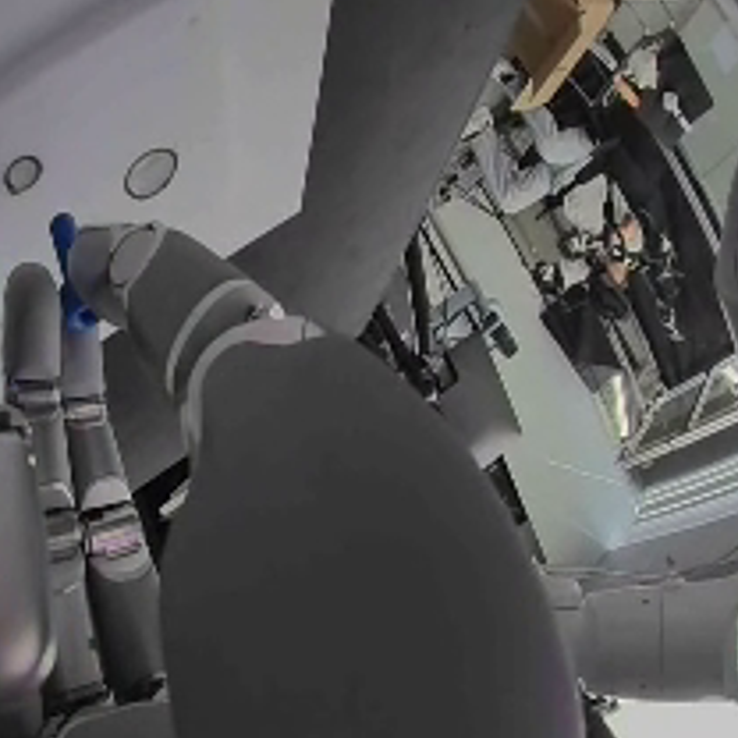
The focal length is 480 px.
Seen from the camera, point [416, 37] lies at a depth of 22.6 cm.
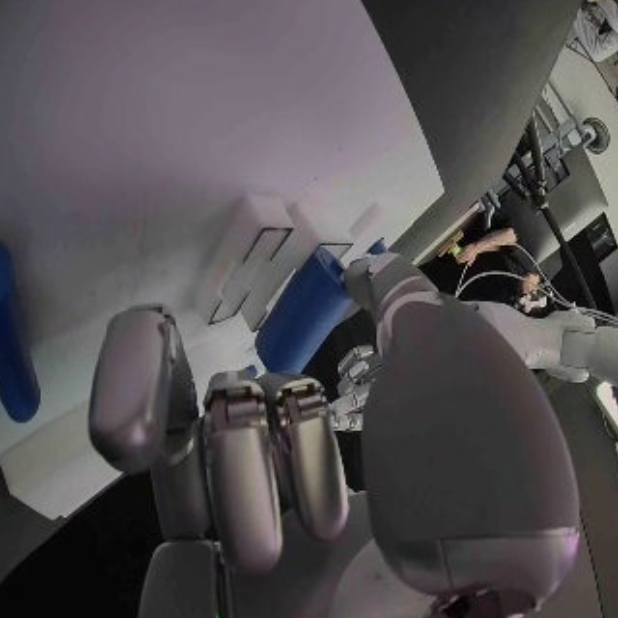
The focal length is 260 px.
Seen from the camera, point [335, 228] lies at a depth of 14.0 cm.
